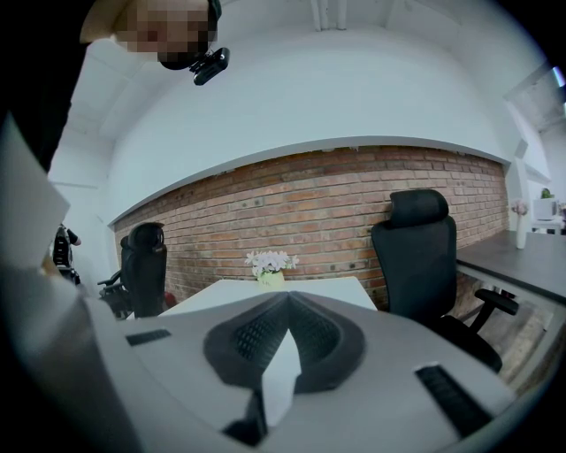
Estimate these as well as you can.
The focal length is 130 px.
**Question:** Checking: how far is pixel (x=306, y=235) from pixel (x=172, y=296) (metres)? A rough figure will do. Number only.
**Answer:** 1.40

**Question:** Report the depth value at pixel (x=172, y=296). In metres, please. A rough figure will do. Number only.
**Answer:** 0.97

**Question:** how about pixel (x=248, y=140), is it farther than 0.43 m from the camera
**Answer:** Yes

